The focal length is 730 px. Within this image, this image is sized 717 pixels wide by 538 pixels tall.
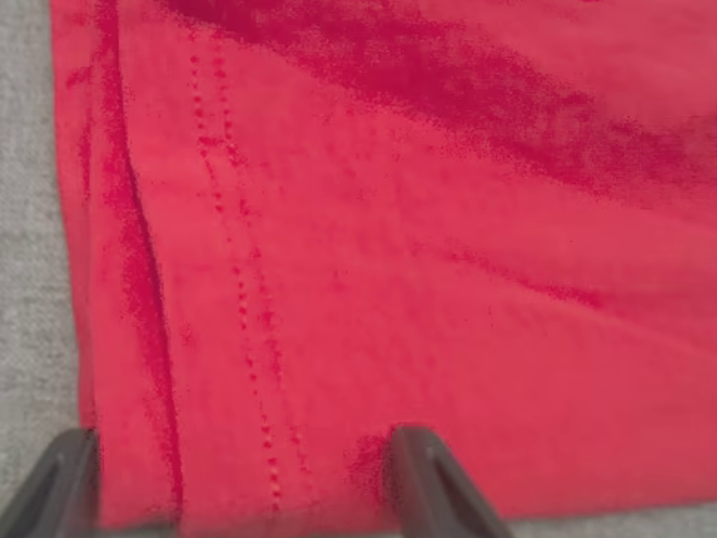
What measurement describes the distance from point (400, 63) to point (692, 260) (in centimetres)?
6.5

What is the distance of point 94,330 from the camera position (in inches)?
4.25

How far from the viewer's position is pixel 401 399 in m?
0.115

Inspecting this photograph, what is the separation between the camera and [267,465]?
10.2 centimetres

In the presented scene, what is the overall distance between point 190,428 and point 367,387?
2.8cm

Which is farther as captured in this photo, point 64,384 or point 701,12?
point 701,12

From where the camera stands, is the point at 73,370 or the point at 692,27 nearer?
the point at 73,370

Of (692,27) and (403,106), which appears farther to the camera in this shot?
(692,27)

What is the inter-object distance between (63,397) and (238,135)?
2.11 inches

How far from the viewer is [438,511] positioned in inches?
3.34

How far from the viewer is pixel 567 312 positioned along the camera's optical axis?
133 millimetres

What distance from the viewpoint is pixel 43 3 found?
0.148 metres

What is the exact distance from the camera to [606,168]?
152 mm

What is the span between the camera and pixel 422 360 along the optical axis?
0.120 meters

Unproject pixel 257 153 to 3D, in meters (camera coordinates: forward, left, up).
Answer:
(0.129, 0.018, 0.020)

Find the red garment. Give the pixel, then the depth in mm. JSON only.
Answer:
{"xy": [499, 202], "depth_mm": 141}

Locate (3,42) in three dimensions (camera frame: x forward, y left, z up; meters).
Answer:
(0.140, 0.069, 0.044)

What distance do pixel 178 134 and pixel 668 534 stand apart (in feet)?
0.349
